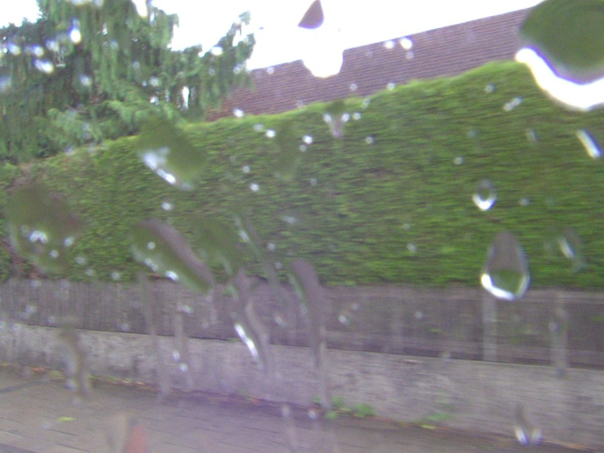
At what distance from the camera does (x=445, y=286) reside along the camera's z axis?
410 centimetres

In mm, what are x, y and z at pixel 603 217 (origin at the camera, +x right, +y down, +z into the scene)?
(1986, -49, 3593)

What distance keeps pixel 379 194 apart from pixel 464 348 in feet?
4.32

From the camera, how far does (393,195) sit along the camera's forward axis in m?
4.26

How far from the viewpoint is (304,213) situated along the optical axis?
466cm

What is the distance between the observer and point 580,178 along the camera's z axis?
144 inches

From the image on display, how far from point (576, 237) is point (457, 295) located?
89cm

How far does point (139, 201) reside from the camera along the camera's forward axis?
564 cm

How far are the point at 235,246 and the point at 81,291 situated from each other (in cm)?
240

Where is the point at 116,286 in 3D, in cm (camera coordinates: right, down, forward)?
(-209, 64, 590)

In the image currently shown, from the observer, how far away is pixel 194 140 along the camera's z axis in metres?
5.36

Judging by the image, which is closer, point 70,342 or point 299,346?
point 299,346

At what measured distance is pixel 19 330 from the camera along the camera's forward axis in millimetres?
6704

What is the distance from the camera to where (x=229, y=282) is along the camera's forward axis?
5.12m

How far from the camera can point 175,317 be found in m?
5.41

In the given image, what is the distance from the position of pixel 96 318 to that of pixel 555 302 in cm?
494

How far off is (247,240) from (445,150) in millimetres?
1892

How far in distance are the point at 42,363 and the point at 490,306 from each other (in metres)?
5.32

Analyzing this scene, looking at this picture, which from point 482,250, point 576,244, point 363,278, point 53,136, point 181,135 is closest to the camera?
point 576,244

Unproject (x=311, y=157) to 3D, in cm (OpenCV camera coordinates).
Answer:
(8, -58, 470)

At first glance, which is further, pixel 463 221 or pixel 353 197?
pixel 353 197

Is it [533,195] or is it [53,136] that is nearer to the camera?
[533,195]

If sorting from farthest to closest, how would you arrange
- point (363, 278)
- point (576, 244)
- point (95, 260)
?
1. point (95, 260)
2. point (363, 278)
3. point (576, 244)
